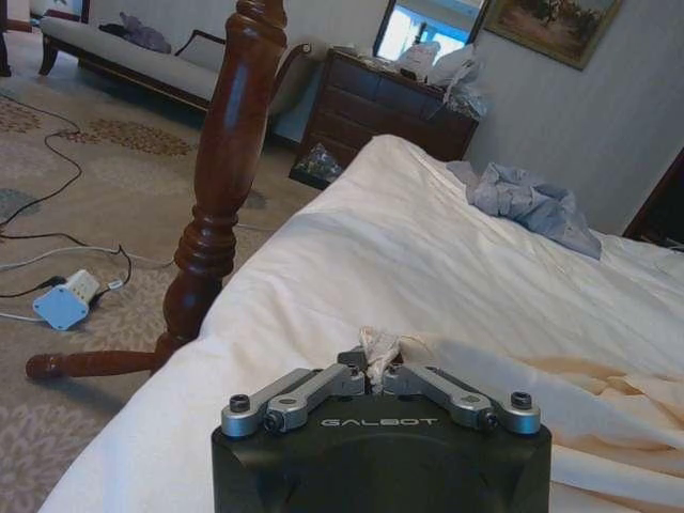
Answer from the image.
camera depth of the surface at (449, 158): 304 cm
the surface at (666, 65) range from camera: 306 cm
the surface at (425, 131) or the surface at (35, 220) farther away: the surface at (425, 131)
